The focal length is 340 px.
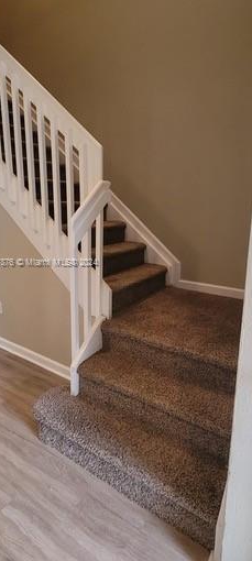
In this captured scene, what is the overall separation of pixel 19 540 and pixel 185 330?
126cm

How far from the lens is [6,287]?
278cm

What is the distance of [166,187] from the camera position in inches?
110

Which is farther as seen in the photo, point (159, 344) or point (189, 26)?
point (189, 26)

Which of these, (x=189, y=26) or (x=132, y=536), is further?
(x=189, y=26)

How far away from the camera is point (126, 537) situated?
1454 millimetres

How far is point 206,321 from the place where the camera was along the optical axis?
7.29 ft

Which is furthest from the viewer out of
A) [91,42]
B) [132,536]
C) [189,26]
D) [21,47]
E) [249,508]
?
[21,47]

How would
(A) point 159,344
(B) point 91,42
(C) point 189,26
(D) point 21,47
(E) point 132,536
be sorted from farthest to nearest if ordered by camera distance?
1. (D) point 21,47
2. (B) point 91,42
3. (C) point 189,26
4. (A) point 159,344
5. (E) point 132,536

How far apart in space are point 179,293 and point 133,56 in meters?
1.98

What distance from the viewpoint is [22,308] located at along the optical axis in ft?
8.90

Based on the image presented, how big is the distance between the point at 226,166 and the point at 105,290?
4.31ft

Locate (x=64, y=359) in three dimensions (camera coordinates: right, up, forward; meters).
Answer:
(-0.46, -0.58, 2.57)

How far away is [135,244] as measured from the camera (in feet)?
9.52

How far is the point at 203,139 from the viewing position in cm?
254

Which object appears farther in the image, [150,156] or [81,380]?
[150,156]

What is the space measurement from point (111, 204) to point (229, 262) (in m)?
1.16

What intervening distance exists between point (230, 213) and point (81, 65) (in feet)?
6.44

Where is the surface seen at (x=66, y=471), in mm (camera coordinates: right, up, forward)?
(-299, -959, 1774)

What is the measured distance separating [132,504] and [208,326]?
1.04 meters

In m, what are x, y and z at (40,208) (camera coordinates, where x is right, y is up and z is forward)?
(-0.58, 0.49, 2.29)

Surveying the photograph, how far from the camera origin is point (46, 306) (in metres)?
2.53

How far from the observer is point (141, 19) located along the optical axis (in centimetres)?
259
